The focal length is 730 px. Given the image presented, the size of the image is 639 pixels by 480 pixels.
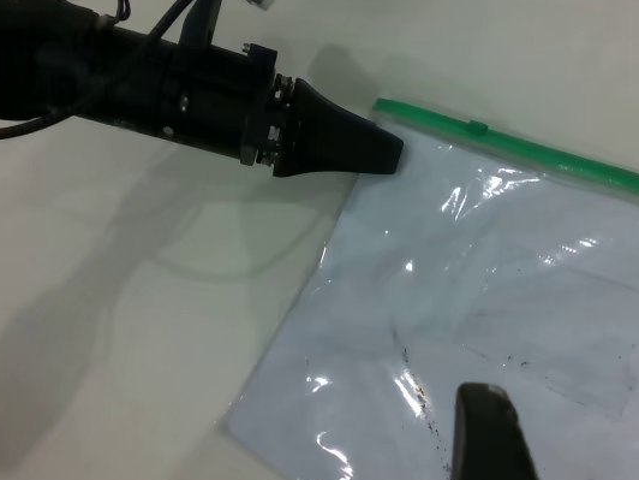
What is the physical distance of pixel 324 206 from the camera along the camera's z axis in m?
0.46

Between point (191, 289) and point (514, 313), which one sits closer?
point (514, 313)

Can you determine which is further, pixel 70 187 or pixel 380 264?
pixel 70 187

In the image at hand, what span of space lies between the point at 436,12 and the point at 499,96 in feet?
0.29

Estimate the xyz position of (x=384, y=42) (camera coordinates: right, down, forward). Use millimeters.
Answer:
(44, -132, 488)

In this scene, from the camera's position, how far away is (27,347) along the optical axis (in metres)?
0.56

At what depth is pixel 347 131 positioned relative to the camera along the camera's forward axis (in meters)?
0.40

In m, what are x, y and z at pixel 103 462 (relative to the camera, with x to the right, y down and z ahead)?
(-0.139, 0.143, 0.477)

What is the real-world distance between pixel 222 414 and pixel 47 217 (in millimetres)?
265

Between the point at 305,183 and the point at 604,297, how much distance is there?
203 mm

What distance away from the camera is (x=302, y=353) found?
42.6cm

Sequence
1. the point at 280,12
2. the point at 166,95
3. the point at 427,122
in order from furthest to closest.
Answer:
the point at 280,12
the point at 427,122
the point at 166,95

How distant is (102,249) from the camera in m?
0.56

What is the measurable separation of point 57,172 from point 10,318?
12.7cm

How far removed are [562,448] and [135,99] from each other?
261mm

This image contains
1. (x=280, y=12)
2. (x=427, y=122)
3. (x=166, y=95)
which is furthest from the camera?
(x=280, y=12)

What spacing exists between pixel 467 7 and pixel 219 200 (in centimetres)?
20.9

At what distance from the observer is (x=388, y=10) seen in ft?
1.64

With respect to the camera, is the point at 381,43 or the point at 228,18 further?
the point at 228,18

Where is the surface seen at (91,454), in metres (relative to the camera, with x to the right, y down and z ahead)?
(-0.149, 0.140, 0.485)

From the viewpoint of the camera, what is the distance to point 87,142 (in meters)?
0.62

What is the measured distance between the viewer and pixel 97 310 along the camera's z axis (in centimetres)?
53.4

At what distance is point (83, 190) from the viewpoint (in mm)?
596
